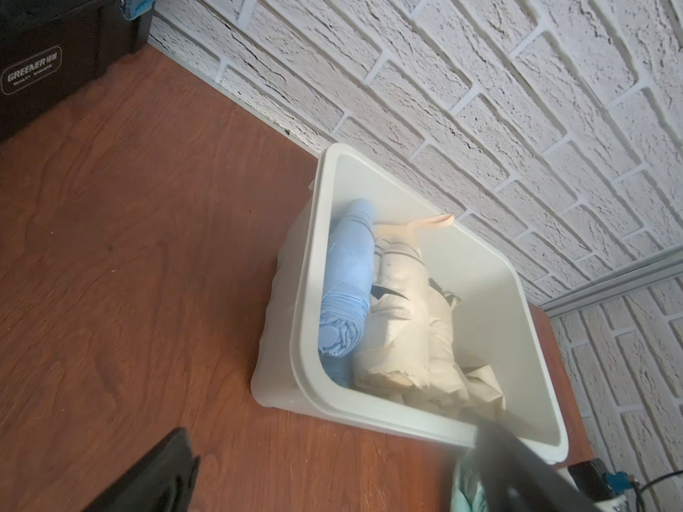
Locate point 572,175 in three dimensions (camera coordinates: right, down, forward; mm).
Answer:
(411, -133, 543)

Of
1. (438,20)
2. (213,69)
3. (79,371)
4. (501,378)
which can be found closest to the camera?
(79,371)

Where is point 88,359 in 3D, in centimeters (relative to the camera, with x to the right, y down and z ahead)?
(-18.9, 7.3, 22.3)

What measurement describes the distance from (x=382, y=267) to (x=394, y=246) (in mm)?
30

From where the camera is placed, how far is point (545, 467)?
71 millimetres

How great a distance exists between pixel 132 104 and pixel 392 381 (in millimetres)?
389

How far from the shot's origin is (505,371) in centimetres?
34.3

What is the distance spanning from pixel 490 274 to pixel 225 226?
336 millimetres

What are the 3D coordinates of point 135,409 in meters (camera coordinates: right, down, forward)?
(-0.156, 0.109, 0.225)

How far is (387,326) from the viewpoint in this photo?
0.746 feet

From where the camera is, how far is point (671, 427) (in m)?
0.570

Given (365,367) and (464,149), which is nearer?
(365,367)

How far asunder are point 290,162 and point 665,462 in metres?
0.850

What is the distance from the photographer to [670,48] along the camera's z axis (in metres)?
0.393

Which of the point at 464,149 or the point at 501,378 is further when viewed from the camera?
the point at 464,149

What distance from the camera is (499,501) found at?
0.082 m

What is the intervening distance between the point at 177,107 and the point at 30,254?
230 mm

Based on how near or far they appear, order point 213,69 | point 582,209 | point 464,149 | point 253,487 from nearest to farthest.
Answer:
1. point 253,487
2. point 213,69
3. point 464,149
4. point 582,209

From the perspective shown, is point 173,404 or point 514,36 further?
point 514,36

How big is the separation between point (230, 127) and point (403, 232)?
27.5 cm

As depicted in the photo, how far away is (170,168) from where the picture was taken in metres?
0.334

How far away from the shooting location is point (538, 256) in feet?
2.316

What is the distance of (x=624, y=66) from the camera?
412 millimetres
